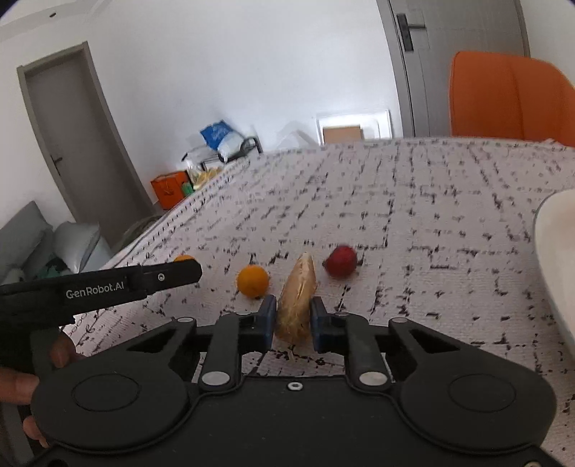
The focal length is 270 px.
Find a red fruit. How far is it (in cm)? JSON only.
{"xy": [340, 265], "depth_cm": 18.6}
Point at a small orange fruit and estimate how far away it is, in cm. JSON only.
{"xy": [252, 281], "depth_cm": 19.4}
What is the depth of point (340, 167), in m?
0.356
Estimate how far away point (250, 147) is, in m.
1.787
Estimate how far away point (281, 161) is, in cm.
44.3
